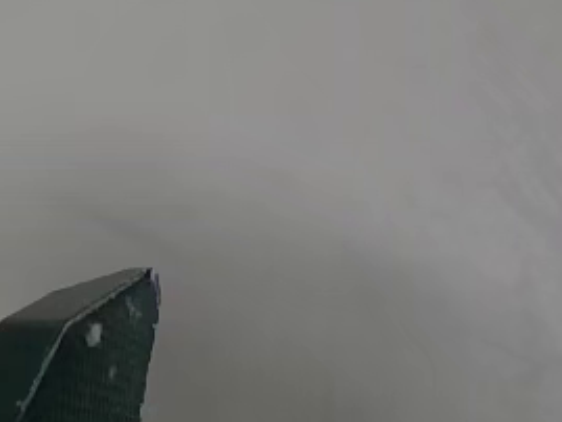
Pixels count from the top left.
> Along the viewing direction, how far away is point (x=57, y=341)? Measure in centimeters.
about 7.4 centimeters
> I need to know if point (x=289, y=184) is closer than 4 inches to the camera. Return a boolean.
false
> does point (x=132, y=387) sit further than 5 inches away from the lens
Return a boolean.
false
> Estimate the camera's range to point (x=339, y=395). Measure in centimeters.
about 15.0 centimeters
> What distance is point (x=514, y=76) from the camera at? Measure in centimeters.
about 21.2 centimeters
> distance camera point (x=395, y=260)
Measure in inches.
about 6.9 inches
